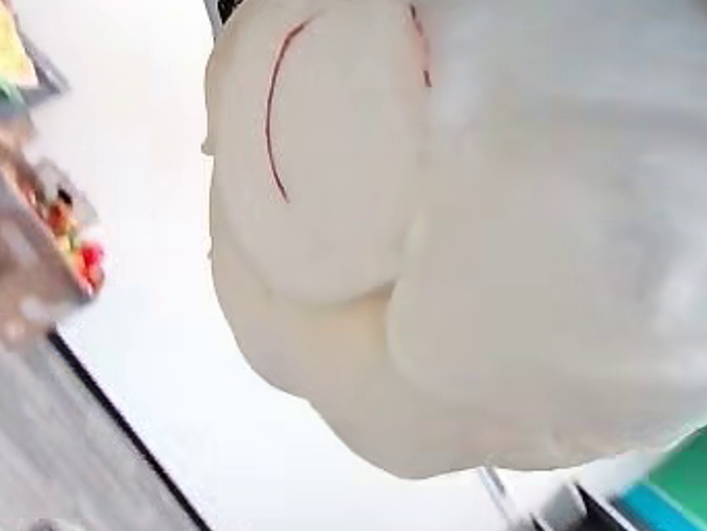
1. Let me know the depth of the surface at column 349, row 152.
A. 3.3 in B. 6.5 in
A.
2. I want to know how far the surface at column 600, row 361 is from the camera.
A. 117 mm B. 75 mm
B.
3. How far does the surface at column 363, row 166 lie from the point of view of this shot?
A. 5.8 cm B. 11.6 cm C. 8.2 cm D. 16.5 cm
C.
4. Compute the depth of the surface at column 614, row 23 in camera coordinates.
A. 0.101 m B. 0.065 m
B.
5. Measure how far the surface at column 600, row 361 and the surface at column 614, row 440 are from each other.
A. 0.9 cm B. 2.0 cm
B.
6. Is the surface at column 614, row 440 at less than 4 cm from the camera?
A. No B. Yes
A.
